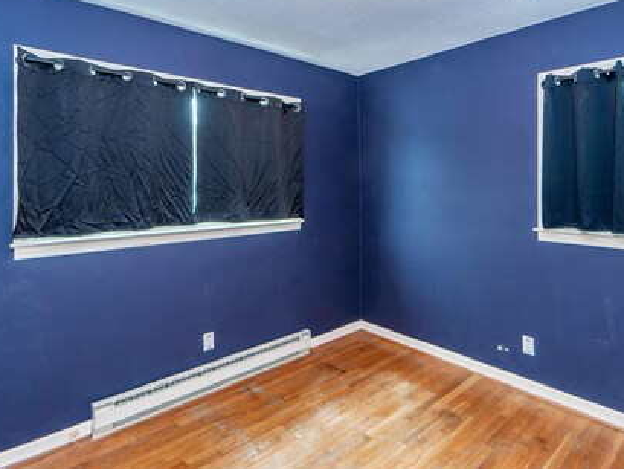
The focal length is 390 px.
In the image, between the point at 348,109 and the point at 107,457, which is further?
the point at 348,109

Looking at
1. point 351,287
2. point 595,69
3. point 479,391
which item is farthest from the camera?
point 351,287

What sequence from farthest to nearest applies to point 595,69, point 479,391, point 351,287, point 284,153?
1. point 351,287
2. point 284,153
3. point 479,391
4. point 595,69

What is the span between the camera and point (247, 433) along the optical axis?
2309mm

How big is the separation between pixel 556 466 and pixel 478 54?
2.62 metres

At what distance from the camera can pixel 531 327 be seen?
254 cm

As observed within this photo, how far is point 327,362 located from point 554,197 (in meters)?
2.06

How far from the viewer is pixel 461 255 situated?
2924 mm

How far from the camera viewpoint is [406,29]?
2.52 metres

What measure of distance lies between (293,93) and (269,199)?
91 centimetres

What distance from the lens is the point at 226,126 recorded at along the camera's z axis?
276 centimetres

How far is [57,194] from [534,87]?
2.93m

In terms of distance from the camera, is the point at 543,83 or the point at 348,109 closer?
the point at 543,83

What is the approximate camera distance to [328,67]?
339 cm

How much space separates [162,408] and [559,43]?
3403mm

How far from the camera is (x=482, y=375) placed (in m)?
2.82

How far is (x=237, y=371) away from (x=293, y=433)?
0.73 metres

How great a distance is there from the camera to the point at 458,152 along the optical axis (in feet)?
9.43

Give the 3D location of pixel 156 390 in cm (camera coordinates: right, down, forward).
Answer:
(-95, 96, 255)

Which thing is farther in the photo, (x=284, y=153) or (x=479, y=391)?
(x=284, y=153)

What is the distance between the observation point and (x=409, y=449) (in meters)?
2.09

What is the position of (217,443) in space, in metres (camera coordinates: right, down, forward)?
(-0.50, 1.14, 2.23)

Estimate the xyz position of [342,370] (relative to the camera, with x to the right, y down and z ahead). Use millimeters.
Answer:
(252, 1032, 2995)
